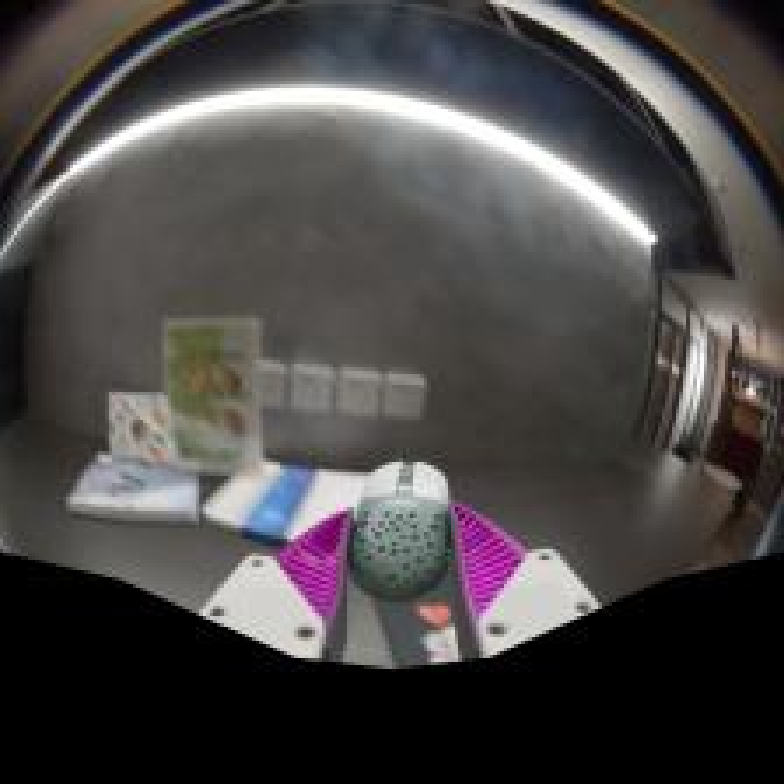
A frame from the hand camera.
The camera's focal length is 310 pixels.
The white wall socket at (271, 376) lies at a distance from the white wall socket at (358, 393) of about 191 mm.
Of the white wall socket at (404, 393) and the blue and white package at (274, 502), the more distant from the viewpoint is the white wall socket.
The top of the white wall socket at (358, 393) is 237 mm above the work surface.
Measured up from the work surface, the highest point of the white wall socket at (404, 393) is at 240 mm.
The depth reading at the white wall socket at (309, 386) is 631 mm.
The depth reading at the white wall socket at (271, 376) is 607 mm.
